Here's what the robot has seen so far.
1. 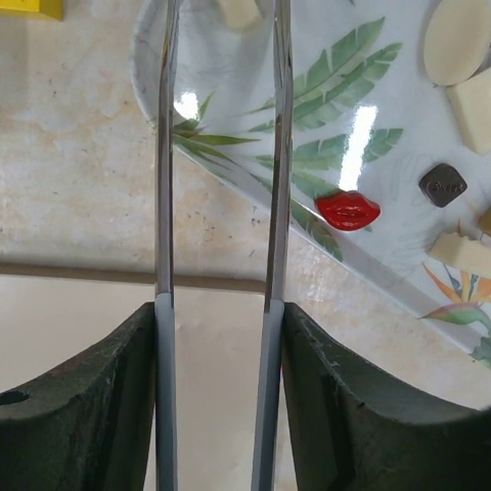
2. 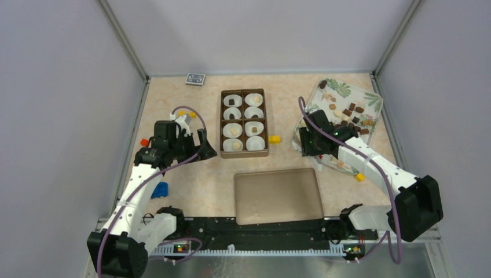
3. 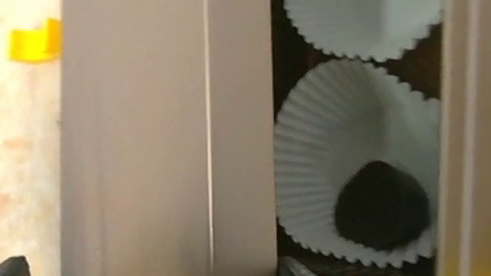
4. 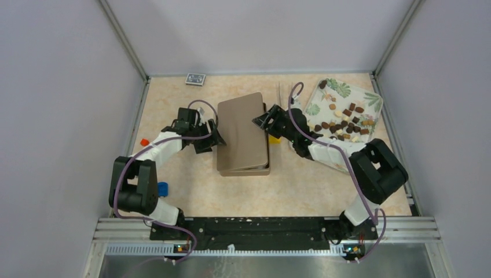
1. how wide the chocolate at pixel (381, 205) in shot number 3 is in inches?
About 1.3 in.
